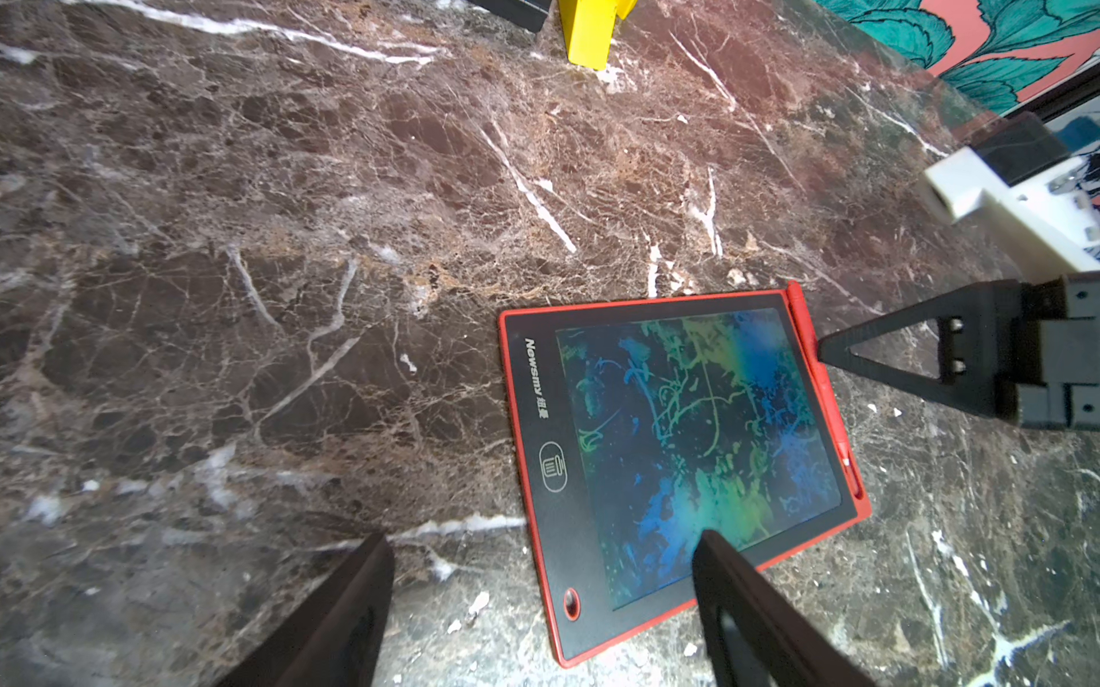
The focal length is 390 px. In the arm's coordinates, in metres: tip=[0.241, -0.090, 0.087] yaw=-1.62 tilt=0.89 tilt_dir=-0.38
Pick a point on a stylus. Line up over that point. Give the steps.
Stylus: at (825, 393)
Going straight down, the gripper lands at: (473, 526)
Gap right in the picture ~ 0.227 m
Gap up in the picture ~ 0.069 m
Picture right, in the arm's axes = (cos(yaw), sin(yaw)) = (cos(-1.62), sin(-1.62)) = (-0.049, -0.999)
Picture up, in the arm's axes = (-sin(yaw), cos(yaw)) = (0.999, -0.049)
Move = gap right * picture right + gap up * picture up = 0.227 * (-0.049, -0.999) + 0.069 * (0.999, -0.049) = (0.058, -0.230) m
New position = tip + move = (0.241, -0.090) + (0.058, -0.230) = (0.299, -0.320) m
Distance to move = sqrt(0.058**2 + (-0.230)**2) = 0.237 m
Lined up before moving (within 0.02 m)? 0.237 >= 0.02, so no
